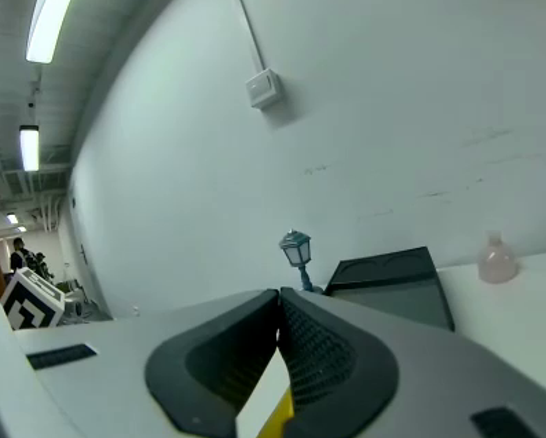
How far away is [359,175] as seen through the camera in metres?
0.473

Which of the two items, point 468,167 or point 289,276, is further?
point 289,276

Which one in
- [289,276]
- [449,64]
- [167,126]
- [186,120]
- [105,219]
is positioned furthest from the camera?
[105,219]

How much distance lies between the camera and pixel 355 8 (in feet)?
1.148

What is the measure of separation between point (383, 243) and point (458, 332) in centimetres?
27.4

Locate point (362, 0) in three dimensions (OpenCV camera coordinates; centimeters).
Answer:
(22.9, -56.1, 33.3)

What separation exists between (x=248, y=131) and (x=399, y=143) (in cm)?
43.7

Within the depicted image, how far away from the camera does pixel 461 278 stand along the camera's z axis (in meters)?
0.341

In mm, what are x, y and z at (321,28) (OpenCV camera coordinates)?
(126, -513, 412)

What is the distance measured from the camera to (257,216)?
2.183 feet

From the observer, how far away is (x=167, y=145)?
0.852 meters

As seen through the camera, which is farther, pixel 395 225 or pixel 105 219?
pixel 105 219

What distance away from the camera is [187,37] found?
667mm

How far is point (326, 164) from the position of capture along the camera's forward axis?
0.509 meters

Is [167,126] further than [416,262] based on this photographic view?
Yes

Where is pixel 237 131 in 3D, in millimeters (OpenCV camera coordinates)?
(-120, -282, 632)

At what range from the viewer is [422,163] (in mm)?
390

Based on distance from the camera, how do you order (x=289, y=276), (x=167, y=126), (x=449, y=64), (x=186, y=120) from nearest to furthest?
(x=449, y=64) < (x=289, y=276) < (x=186, y=120) < (x=167, y=126)

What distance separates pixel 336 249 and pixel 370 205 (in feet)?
0.504

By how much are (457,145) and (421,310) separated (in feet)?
1.174

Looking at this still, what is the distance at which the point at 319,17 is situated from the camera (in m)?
0.402

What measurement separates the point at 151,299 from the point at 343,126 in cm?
155.7

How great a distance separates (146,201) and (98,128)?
3.666 feet
